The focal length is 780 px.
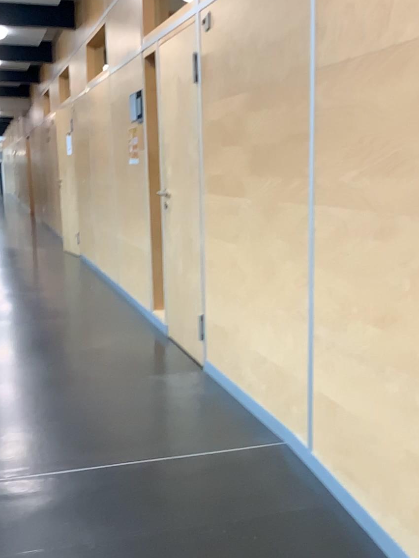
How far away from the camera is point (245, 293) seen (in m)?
3.90

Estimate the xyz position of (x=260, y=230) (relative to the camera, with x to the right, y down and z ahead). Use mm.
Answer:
(235, -221, 3605)

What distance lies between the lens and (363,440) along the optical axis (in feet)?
8.82

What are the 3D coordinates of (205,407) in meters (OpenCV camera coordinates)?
(-0.02, 0.66, 3.99)

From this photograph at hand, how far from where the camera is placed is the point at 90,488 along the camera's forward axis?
9.91 ft

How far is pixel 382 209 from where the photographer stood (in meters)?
2.47

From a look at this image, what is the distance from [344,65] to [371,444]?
1302mm

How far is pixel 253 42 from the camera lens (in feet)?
11.7

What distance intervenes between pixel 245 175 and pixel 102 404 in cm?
137

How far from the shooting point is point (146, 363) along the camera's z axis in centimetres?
481

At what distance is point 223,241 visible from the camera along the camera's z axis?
4.25 m

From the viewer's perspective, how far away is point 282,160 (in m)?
3.26

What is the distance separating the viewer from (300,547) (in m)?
2.59

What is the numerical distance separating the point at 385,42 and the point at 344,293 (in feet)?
2.83

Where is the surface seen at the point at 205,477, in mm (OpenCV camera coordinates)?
(-18, 804, 3136)
